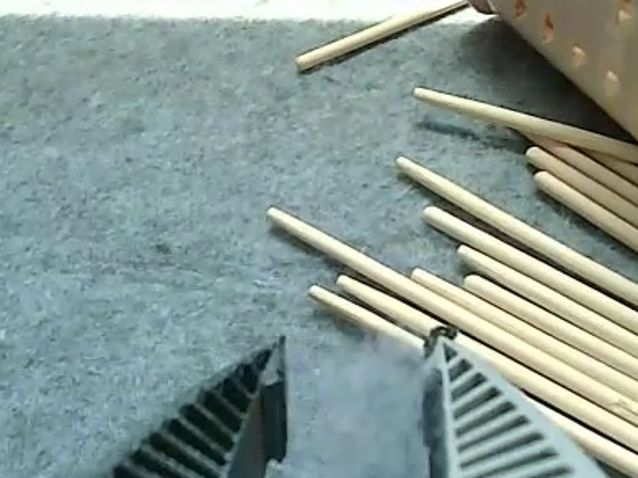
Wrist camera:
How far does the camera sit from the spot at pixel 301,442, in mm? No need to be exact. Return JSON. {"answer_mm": 201}
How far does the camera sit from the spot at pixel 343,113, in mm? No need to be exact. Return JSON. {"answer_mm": 280}
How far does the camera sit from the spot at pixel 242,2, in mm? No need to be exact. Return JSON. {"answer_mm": 333}
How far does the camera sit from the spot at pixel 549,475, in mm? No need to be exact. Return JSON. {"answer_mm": 95}
